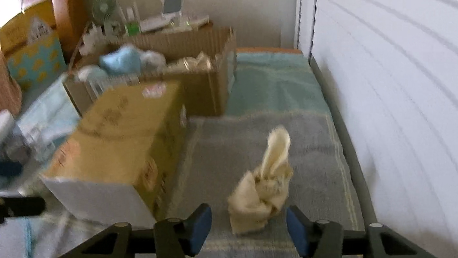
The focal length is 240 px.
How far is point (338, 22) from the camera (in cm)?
27.5
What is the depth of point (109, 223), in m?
0.173
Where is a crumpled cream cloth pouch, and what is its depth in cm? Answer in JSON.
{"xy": [263, 191], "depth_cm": 15.3}
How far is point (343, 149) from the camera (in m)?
0.261
